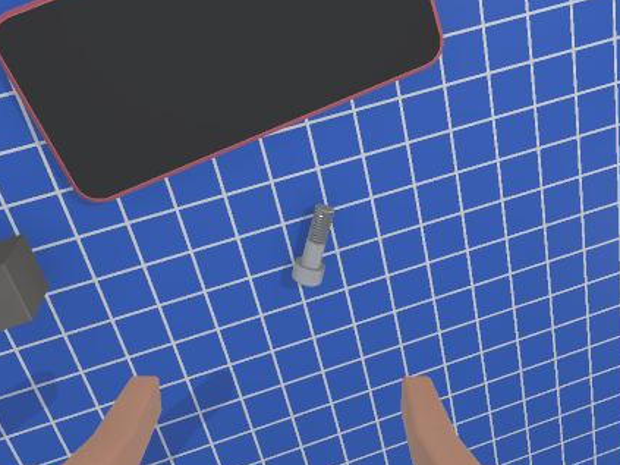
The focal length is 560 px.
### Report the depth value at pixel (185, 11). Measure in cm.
17.8 cm

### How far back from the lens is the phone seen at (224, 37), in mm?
184 mm

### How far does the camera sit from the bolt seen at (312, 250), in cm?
22.2 cm

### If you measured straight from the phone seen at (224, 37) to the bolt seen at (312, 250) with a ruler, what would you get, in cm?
8.7 cm

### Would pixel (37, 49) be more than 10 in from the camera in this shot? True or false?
False

